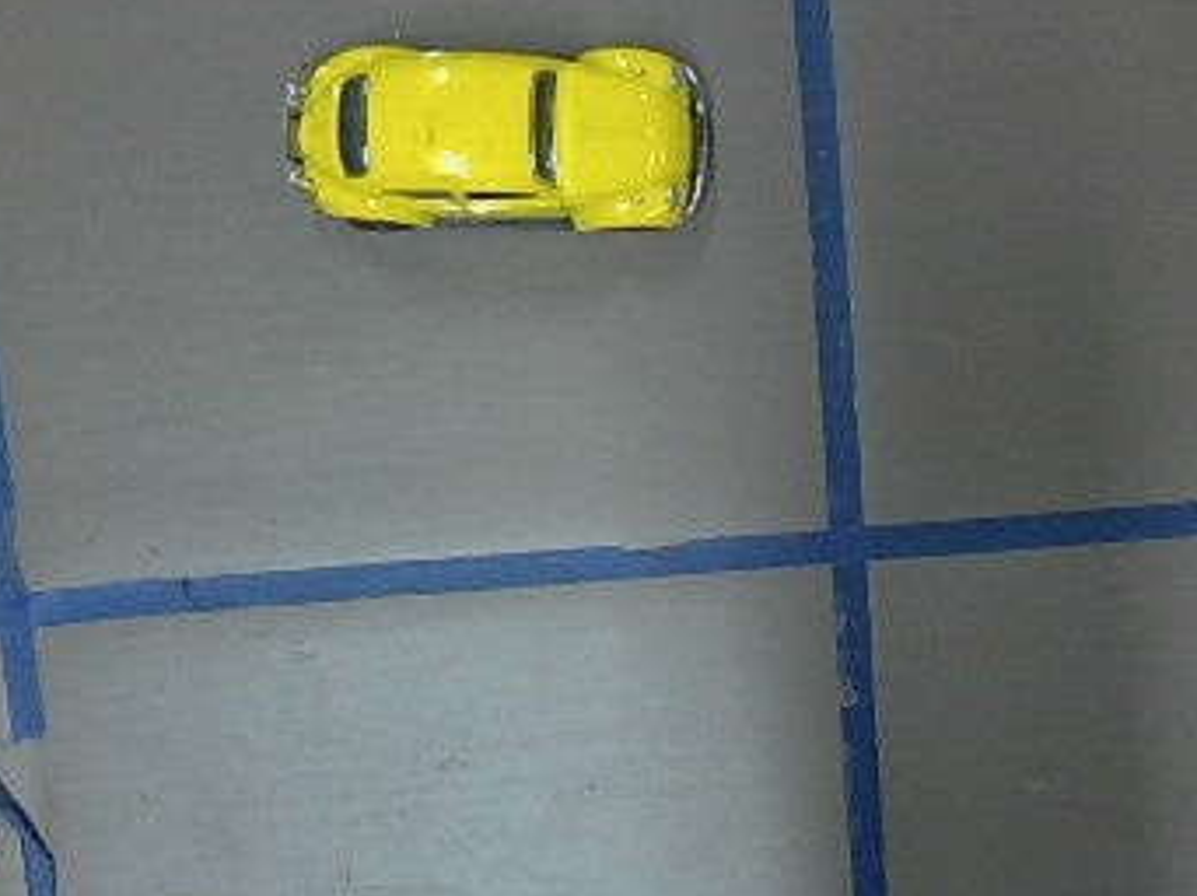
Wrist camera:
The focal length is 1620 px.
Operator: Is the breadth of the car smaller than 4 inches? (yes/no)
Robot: Yes.
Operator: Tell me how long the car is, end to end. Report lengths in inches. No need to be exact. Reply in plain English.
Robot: The estimated length of the car is 5 inches.
